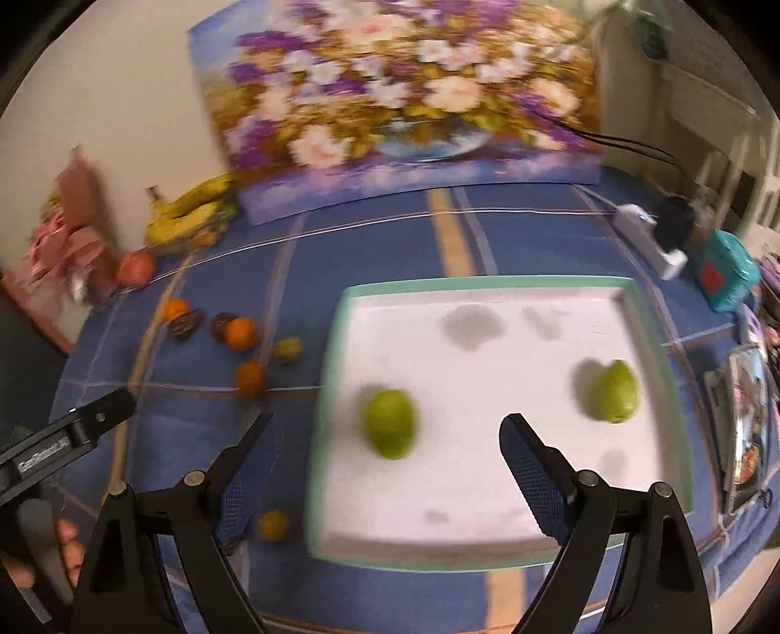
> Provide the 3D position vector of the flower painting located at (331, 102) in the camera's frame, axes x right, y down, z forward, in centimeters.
[-7.7, -31.6, 31.2]
